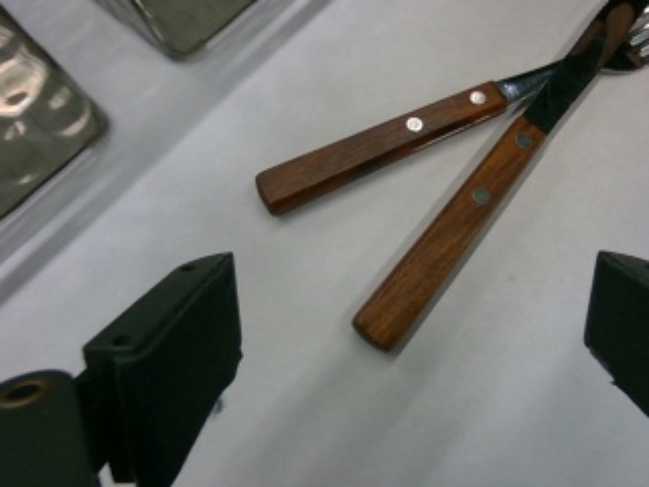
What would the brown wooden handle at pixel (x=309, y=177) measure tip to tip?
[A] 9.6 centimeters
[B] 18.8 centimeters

A

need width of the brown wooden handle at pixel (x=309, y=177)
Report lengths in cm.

1.4 centimeters

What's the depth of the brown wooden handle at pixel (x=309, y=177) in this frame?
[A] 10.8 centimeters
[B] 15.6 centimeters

B

